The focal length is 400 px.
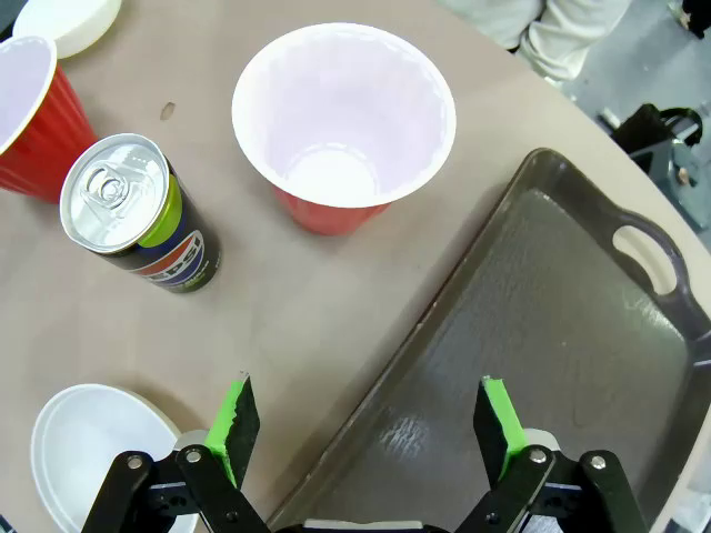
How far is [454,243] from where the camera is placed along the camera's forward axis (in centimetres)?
27.0

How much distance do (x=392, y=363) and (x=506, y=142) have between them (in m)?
0.193

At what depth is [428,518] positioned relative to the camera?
233mm

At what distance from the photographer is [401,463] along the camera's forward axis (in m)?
0.238

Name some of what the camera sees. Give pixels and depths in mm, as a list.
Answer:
- cup (346,123): 230 mm
- can (138,217): 134 mm

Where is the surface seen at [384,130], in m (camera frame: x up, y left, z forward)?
(0.083, -0.013, 0.219)

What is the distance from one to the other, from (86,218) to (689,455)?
1.476ft

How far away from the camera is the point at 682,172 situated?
3.260 feet

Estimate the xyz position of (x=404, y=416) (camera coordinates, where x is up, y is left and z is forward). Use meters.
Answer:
(-0.090, -0.027, 0.243)

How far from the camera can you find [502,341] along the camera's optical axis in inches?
10.23

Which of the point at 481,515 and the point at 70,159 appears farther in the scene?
the point at 70,159

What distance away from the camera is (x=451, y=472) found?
0.241 meters

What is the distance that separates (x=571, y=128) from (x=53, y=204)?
424 mm

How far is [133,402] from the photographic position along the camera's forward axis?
0.189 meters

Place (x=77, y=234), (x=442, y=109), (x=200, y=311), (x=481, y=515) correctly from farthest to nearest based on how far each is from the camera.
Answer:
(x=200, y=311) → (x=442, y=109) → (x=77, y=234) → (x=481, y=515)

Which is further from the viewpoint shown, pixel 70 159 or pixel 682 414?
pixel 682 414

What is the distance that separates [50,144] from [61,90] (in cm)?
3.2

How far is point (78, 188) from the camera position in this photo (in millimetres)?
132
